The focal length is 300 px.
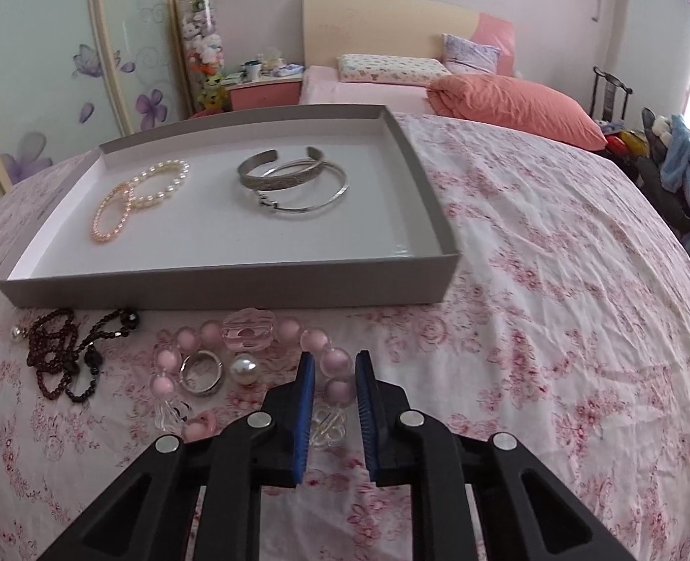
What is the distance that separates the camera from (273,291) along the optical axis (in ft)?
0.428

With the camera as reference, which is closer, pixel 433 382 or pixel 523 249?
pixel 433 382

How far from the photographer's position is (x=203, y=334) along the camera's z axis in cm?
12.8

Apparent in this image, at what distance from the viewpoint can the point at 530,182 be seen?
0.239 metres

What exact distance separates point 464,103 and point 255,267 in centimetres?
105.1

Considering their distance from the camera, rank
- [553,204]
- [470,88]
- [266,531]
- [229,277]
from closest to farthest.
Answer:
[266,531] → [229,277] → [553,204] → [470,88]

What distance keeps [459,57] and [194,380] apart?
7.169 ft

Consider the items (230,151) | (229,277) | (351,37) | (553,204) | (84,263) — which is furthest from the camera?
(351,37)

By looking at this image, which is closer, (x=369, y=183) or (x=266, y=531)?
(x=266, y=531)

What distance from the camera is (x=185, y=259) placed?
0.545 feet

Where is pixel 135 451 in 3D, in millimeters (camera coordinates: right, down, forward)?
(-92, 75, 94)

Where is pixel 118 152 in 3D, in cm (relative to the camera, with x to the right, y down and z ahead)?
(-25.2, -14.6, 24.8)

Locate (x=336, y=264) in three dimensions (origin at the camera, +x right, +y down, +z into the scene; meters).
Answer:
(-0.003, -0.006, 0.119)

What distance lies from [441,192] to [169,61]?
214.9cm

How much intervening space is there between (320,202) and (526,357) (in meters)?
0.156

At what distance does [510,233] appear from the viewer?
0.187m

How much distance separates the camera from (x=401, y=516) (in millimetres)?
87

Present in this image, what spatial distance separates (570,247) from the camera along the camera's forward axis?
0.183m

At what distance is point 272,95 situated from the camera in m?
1.557

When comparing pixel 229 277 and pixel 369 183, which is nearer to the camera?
pixel 229 277

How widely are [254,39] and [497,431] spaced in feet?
7.506

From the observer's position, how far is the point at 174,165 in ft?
0.764

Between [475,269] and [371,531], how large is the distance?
14.3 centimetres
